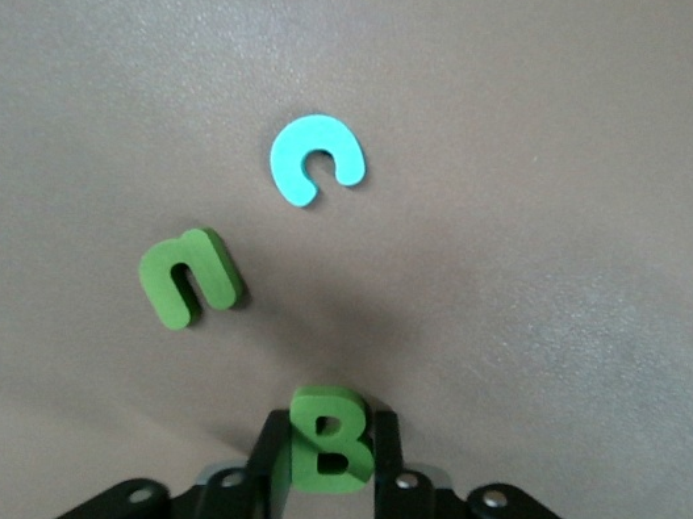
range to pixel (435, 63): 0.14 m
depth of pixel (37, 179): 0.15 m
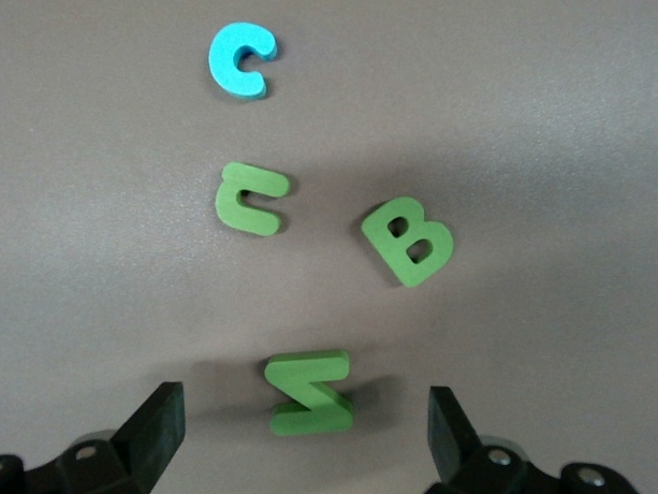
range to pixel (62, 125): 0.15 m
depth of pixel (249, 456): 0.17 m
